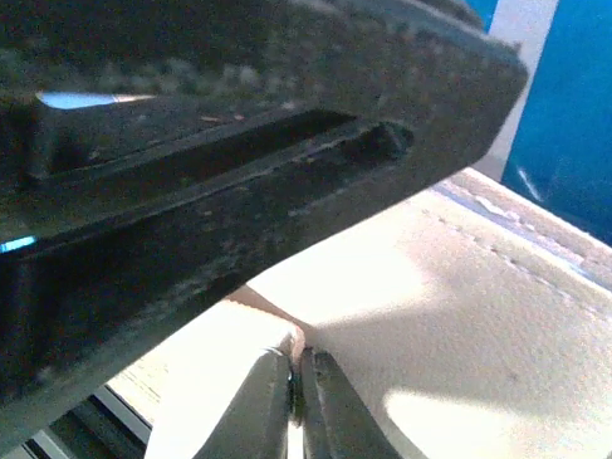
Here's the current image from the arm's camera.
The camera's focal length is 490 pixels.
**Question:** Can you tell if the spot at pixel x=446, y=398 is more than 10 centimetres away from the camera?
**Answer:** No

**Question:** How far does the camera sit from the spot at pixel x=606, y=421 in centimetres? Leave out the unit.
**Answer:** 7.4

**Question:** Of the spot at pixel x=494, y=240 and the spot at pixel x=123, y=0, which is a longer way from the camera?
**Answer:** spot at pixel x=494, y=240

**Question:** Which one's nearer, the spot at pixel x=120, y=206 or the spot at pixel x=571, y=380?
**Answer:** spot at pixel x=120, y=206

